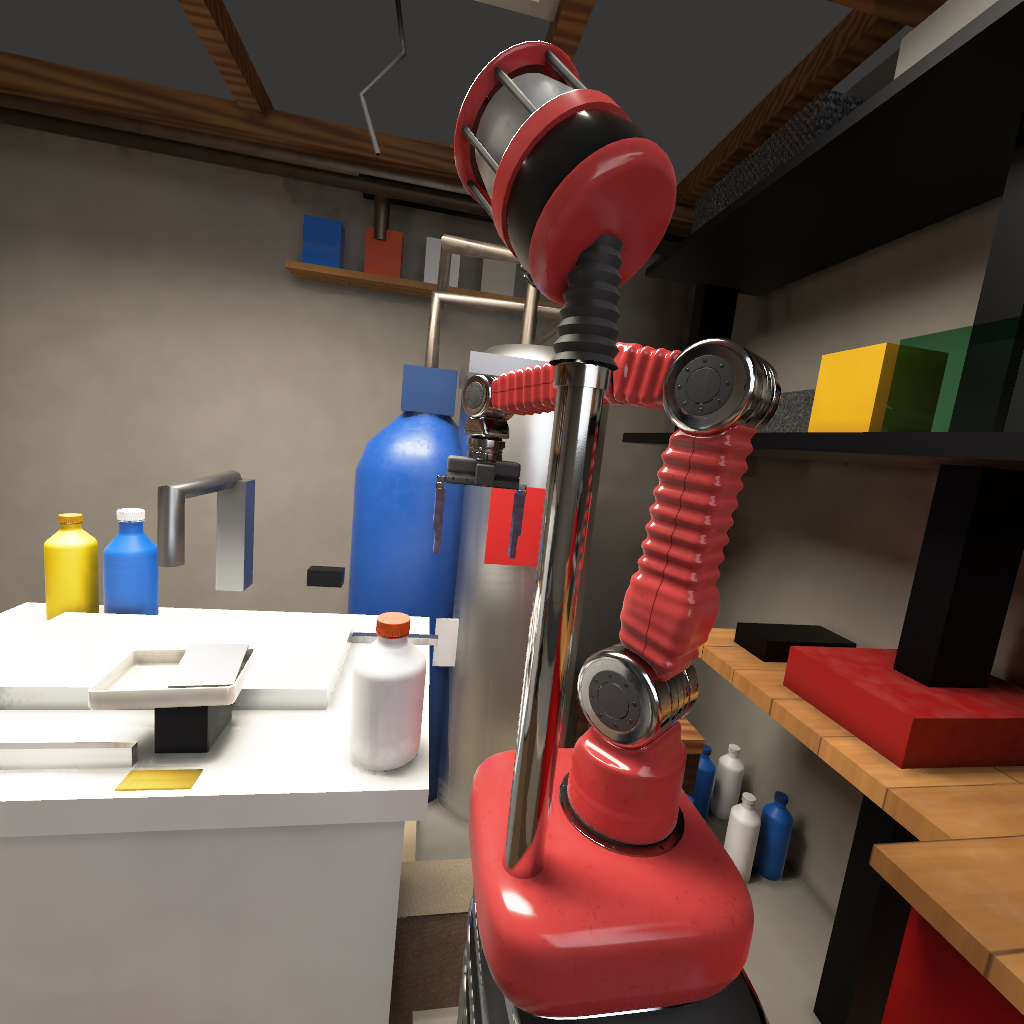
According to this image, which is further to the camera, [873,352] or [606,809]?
[873,352]

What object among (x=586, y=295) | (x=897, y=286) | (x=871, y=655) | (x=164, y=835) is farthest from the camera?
(x=897, y=286)

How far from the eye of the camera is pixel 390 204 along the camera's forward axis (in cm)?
230.2

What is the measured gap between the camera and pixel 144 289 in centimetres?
218.9

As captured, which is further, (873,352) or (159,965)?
(873,352)

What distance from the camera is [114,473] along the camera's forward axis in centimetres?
228.8

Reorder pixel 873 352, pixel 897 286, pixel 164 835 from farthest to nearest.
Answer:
pixel 897 286, pixel 873 352, pixel 164 835

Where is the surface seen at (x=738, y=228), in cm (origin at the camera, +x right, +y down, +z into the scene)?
(69.6, -87.1, 147.0)

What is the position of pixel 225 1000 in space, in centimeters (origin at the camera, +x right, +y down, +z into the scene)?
(-43.0, 73.3, 71.9)

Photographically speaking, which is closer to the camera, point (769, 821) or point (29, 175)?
point (769, 821)

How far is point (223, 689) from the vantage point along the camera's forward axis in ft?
2.259

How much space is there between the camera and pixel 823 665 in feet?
3.452

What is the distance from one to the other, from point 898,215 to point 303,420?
2.387 metres

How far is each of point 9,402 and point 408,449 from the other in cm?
207.1

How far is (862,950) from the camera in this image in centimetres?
109.1

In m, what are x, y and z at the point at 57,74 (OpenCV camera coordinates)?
(-1.719, -1.655, 1.810)

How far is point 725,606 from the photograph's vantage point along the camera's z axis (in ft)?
6.873

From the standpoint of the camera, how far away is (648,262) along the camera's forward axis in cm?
255.3

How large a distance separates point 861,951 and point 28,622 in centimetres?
201.4

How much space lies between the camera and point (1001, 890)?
591 mm

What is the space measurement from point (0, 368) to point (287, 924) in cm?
273.1

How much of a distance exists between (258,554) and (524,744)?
2.327 m

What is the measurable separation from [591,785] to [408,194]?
7.514 ft
